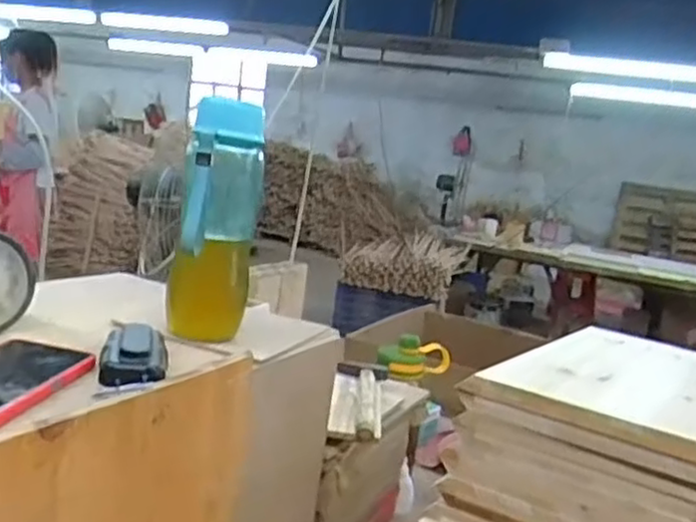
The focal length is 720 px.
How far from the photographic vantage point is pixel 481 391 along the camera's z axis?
2.304ft

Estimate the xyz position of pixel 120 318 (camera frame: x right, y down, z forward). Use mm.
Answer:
(-233, 59, 739)

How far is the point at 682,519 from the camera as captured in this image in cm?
62.8

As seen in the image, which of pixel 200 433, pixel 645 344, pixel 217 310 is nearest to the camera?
pixel 200 433

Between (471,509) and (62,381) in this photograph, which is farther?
(471,509)

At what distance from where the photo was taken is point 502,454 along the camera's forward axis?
0.701m

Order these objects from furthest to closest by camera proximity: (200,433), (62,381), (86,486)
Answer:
(200,433) → (62,381) → (86,486)

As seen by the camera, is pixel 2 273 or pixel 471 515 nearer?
pixel 2 273

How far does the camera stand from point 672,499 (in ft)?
2.062

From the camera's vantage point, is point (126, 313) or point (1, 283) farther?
point (126, 313)

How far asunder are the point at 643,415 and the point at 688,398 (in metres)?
0.049

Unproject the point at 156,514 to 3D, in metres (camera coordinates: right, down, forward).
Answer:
(-0.151, 0.200, 0.569)

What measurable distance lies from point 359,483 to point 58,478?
542 millimetres

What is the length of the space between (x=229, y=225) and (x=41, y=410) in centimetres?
27.1

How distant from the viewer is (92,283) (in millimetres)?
904

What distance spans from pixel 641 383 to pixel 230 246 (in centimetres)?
50.8

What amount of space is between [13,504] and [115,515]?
0.097 m

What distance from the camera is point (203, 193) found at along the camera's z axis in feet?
2.165

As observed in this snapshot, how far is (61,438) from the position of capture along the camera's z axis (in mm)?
459

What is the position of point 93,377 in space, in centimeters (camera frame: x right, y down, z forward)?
(-20.0, 9.1, 56.6)

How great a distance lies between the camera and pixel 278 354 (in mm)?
730

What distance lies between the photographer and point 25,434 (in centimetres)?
43.7

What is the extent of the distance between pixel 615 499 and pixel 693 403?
15.8cm
